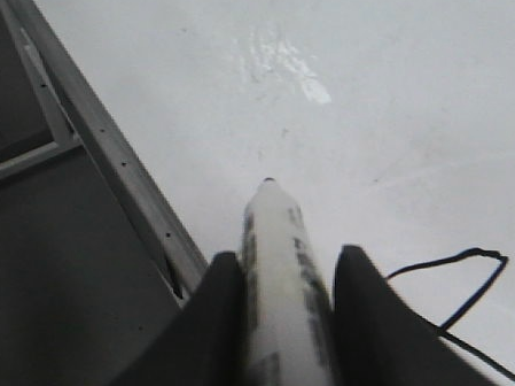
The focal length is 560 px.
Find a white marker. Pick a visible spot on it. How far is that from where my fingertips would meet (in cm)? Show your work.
Where the fingertips would meet: pixel (293, 290), depth ≈ 11.7 cm
White marker: pixel (289, 364), depth ≈ 8.1 cm
Ahead = object depth - fingertip depth = 8.1 - 11.7 = -3.6 cm
Right of the fingertips ≈ -0.1 cm
Down from the fingertips ≈ 0.1 cm
Total distance = √(ahead² + right² + down²) = √((-3.6)² + (-0.1)² + 0.1²) = 3.6 cm
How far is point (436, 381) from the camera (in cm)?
6.7
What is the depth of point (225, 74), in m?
0.345
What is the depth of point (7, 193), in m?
1.349
